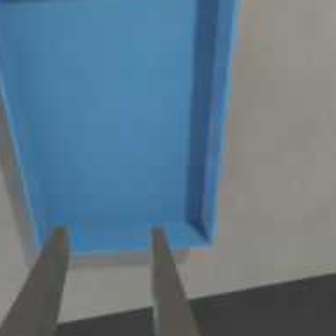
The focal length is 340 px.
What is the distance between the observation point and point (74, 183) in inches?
11.28

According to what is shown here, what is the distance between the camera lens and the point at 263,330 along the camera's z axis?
67.19 inches

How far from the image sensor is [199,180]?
30.5 cm

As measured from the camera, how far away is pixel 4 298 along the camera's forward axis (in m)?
0.35

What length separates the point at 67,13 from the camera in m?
0.21

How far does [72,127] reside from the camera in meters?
0.26

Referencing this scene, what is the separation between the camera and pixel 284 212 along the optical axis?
0.34 m

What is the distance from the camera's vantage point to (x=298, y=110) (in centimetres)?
28.7
